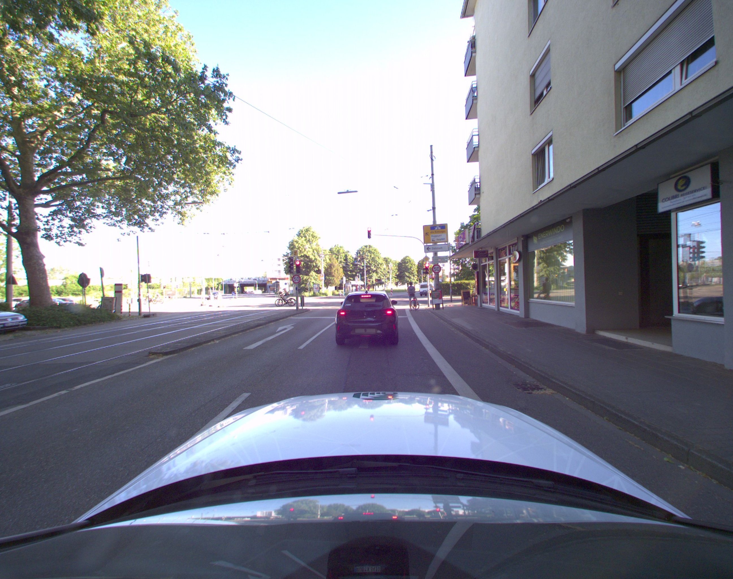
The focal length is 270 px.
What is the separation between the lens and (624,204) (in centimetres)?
694

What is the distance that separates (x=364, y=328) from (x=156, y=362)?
456cm

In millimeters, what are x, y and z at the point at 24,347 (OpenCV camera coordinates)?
(-10328, 1735, 8159)

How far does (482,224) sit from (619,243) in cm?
886

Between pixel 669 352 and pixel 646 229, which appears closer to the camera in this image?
pixel 669 352

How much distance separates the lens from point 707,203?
4.37m

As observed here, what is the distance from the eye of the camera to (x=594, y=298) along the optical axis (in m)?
7.01

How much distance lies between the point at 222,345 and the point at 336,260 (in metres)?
58.3

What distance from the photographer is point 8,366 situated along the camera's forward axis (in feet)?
18.9

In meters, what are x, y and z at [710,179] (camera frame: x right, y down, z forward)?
(5.15, -1.62, 4.16)

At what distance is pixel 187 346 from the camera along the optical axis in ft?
22.9

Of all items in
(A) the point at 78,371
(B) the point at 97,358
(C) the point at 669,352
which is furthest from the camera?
(B) the point at 97,358

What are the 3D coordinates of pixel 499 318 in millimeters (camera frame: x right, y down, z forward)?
(4993, 1172, 10730)

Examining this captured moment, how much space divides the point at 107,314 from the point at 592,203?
22.7 m

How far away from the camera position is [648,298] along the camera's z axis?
7.11 meters

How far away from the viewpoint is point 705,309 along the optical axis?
441 cm

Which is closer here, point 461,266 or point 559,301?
point 559,301

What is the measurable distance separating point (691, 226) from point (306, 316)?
14139 mm

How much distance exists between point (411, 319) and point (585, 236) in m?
7.50

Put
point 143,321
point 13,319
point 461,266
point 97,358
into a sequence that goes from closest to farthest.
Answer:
point 97,358, point 13,319, point 143,321, point 461,266

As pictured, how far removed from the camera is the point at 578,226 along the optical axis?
7.17 metres

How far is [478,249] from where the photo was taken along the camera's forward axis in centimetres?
1432

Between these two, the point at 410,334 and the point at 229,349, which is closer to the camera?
the point at 229,349
